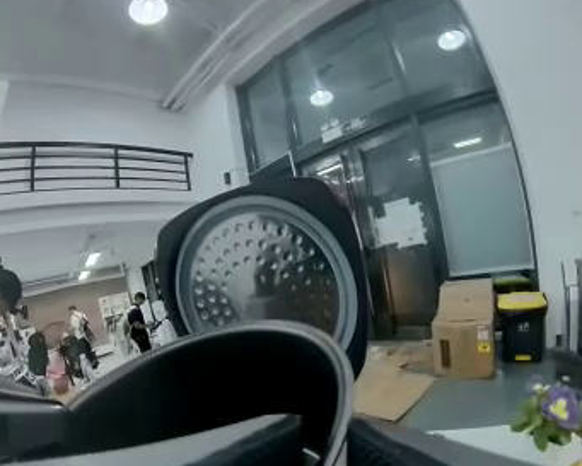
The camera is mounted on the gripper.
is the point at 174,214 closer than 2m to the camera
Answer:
No
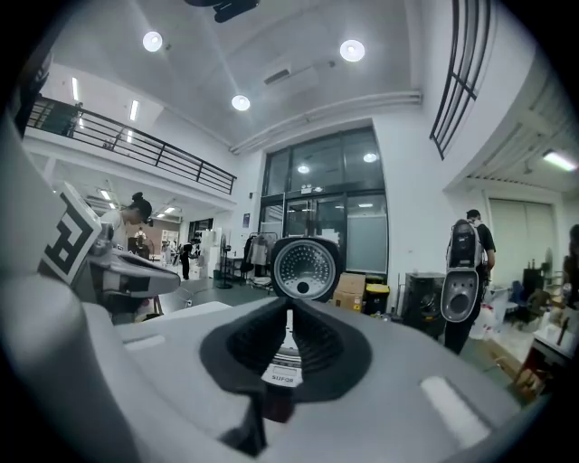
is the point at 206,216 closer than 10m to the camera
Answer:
Yes
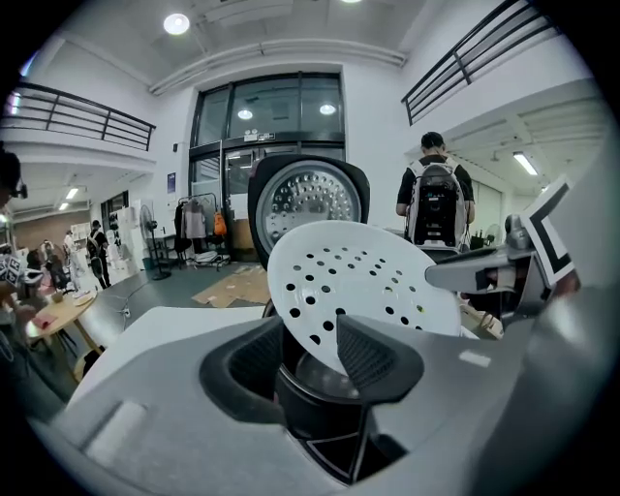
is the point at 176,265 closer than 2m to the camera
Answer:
No
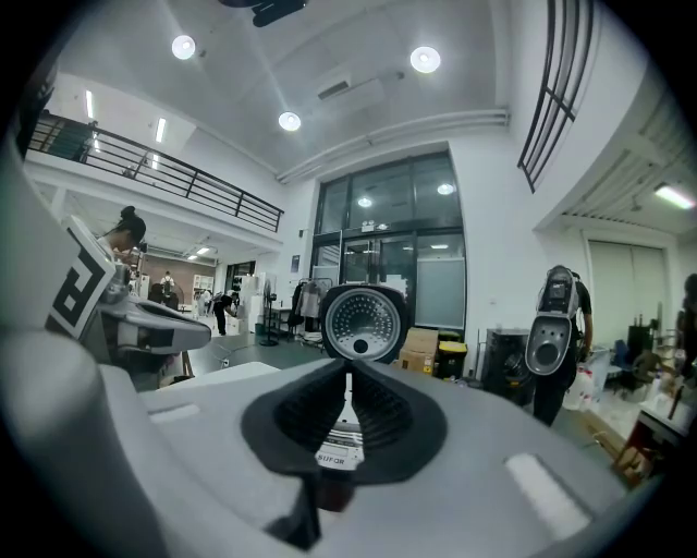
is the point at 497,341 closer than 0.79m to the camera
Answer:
No
